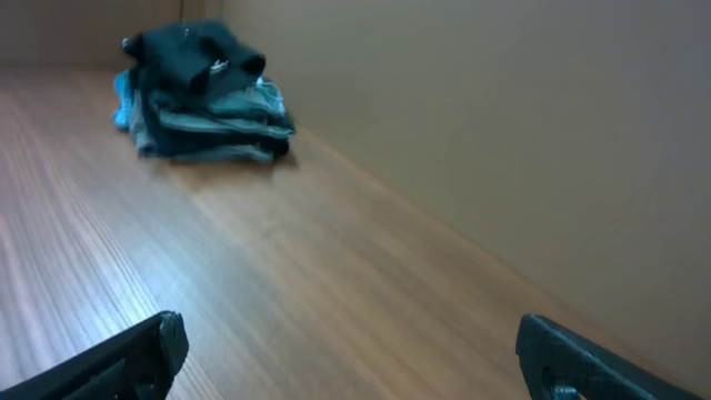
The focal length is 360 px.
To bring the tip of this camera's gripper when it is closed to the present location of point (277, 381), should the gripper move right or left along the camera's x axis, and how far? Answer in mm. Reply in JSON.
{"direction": "left", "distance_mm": 75}

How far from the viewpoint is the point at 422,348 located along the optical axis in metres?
0.45

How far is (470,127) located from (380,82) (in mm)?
204

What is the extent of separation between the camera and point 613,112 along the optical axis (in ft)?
1.63

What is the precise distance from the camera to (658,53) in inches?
17.81

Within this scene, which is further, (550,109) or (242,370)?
(550,109)

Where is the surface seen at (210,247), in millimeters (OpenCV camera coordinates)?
(-190, 65, 482)

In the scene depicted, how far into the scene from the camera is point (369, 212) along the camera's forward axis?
2.194ft

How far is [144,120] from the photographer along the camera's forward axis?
595 millimetres

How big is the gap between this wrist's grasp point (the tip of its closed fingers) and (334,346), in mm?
347

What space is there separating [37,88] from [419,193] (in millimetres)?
764

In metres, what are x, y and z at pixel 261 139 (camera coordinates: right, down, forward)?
(-0.169, -0.111, 0.673)

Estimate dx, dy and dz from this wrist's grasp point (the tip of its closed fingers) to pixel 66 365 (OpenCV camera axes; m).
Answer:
(-0.049, -0.006, -0.033)

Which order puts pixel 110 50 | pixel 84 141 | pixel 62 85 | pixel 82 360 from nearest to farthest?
pixel 82 360 < pixel 84 141 < pixel 62 85 < pixel 110 50

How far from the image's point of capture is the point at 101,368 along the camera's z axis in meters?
0.07

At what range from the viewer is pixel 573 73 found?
51.4 cm

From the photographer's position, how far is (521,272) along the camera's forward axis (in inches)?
25.25

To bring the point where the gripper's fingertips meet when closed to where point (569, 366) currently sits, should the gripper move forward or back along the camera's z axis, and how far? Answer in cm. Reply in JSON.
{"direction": "back", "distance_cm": 2.1}

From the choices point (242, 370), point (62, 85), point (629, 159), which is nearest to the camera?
point (242, 370)

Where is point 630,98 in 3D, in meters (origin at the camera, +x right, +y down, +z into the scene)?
(0.376, -0.136, 0.481)

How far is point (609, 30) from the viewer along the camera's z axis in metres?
0.48

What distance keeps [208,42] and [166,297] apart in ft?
1.44

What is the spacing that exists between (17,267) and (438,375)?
0.48 m

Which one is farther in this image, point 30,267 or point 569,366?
point 30,267

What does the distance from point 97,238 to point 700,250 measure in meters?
0.78

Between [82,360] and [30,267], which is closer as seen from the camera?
[82,360]

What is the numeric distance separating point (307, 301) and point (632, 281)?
0.49 meters
